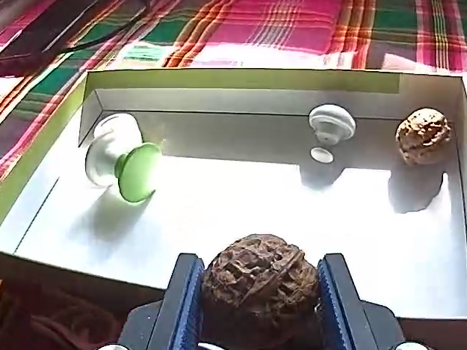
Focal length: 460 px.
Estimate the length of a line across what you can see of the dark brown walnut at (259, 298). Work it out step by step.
Physical size ~ 2.9 cm
Edge pixels: (259, 234), (259, 348)
Apparent size = 348 - 234 = 114 px
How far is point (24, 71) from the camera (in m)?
0.39
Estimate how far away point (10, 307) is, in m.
0.21
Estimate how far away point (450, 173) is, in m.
0.23
